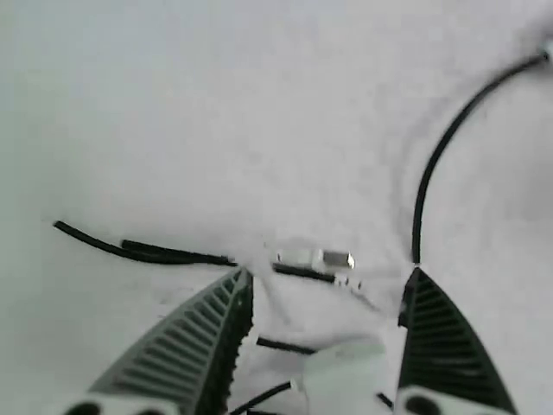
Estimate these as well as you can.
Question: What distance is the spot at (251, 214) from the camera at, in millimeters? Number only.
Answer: 218

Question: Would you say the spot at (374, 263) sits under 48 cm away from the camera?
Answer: yep

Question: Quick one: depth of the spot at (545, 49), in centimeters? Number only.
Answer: 18

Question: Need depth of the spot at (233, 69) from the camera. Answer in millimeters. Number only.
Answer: 198

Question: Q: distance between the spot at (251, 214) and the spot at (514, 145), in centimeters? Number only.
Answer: 14

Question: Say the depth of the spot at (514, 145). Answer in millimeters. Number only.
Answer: 192

